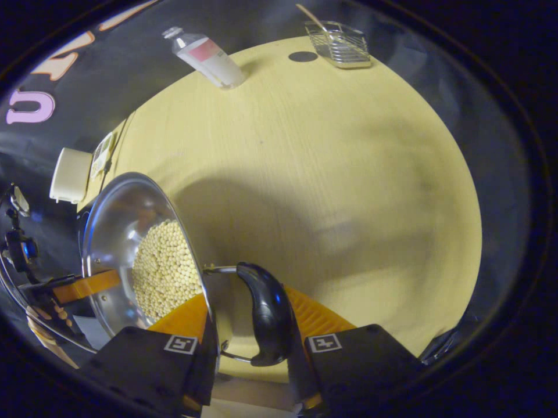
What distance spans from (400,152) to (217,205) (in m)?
0.239

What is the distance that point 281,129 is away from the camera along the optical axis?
0.220 metres

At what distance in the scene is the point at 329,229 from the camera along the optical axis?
188 mm

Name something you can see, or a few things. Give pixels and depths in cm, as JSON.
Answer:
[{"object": "pot", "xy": [121, 215], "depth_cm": 17.2}]

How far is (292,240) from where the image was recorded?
0.196m

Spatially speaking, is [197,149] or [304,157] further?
[197,149]

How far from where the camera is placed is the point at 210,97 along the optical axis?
0.892 ft

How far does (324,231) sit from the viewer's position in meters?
0.188

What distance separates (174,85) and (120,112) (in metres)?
0.223

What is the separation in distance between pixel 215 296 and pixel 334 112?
0.832ft

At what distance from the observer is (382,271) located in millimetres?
164

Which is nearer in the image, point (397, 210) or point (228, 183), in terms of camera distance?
point (397, 210)

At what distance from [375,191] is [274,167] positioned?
11.9 cm

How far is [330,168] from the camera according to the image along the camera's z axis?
0.196 meters

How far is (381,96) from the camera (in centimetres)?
18.6

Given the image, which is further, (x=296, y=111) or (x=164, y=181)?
(x=164, y=181)

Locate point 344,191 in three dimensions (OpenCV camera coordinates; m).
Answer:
(0.070, -0.020, 0.188)

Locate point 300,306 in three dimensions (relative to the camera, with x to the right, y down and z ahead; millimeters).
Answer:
(16, 68, 102)
